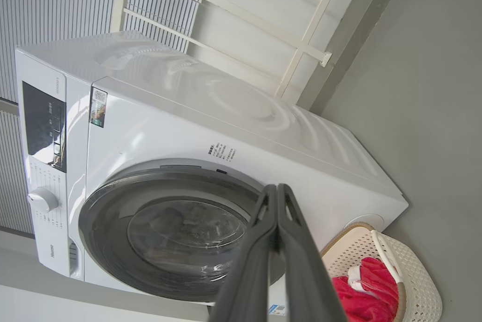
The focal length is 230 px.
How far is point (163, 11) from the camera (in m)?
1.127
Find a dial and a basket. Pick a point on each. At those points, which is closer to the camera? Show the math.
Dial: pixel (43, 200), depth ≈ 44.7 cm
Basket: pixel (355, 245), depth ≈ 56.3 cm
Depths: 44.7 < 56.3
Closer: dial
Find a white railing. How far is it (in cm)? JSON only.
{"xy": [297, 43], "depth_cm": 114.3}
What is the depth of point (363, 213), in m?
0.532
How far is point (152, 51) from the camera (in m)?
0.571
